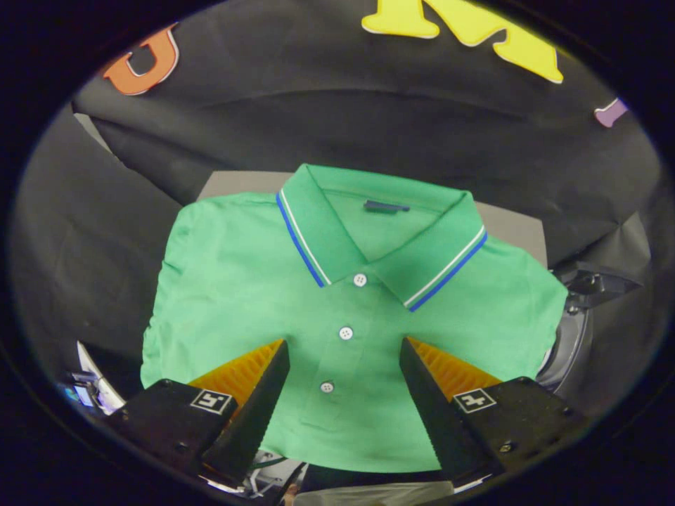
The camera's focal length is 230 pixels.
**Question:** How far is the lowest white button at (327, 387) from me, looking through this camera in metres?
**Answer:** 0.129 m

**Question:** is the folded green polo shirt at (243, 281) further away than 0.3 m from cam
**Answer:** No

**Question:** Which one is more in the foreground, the collar at (384, 232) or the spot at pixel (260, 135)?
**Answer:** The collar at (384, 232)

